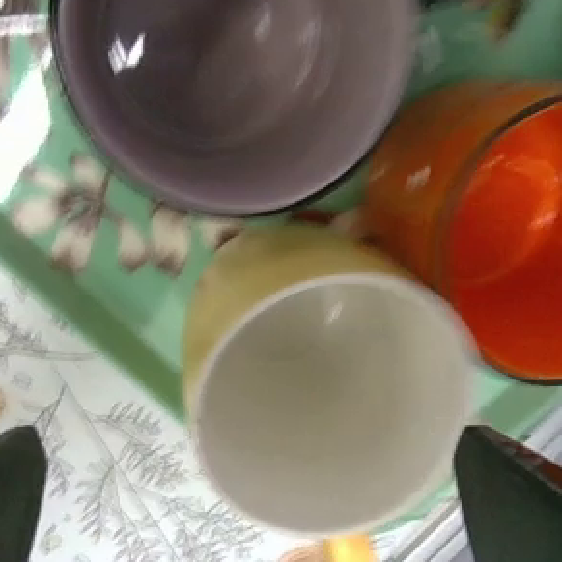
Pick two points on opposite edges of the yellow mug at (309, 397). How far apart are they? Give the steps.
Real size ≈ 8.1 cm
Edges: (236, 506), (399, 267)
Size in the image = √((399 - 236)² + (506 - 267)²) = 289 px
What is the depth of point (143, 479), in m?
0.331
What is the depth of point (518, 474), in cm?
11.6
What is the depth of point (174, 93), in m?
0.260
